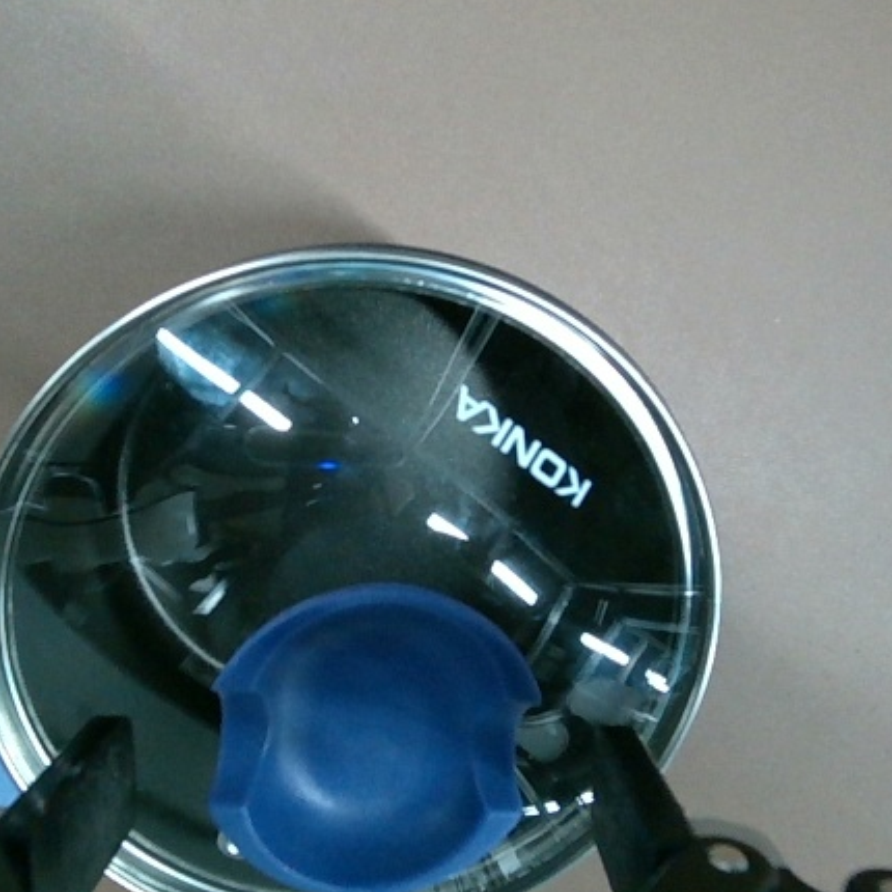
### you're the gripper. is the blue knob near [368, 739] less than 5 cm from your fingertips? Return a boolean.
True

